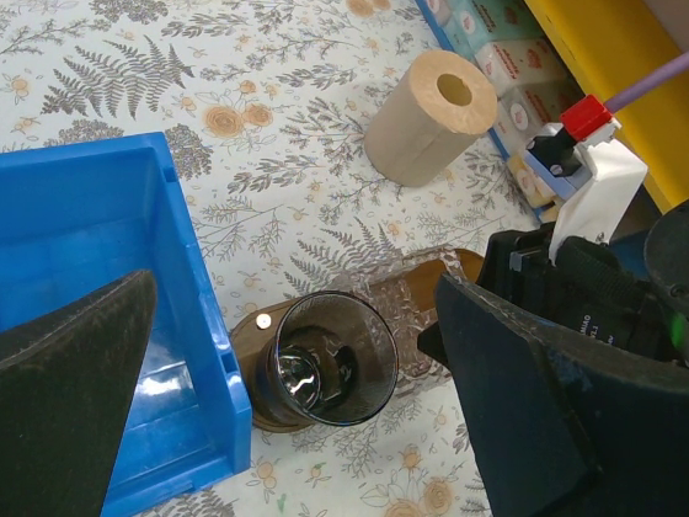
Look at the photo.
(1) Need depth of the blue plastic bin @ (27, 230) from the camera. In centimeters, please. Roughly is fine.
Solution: I'd say 38cm.
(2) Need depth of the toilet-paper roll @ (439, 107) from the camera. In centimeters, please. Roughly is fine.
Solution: I'd say 46cm.
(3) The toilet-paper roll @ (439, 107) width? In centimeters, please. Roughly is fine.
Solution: 9cm or so.
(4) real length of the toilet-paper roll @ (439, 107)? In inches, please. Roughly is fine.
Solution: It's about 6in long.
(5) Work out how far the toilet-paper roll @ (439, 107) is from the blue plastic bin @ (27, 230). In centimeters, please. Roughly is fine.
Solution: approx 38cm
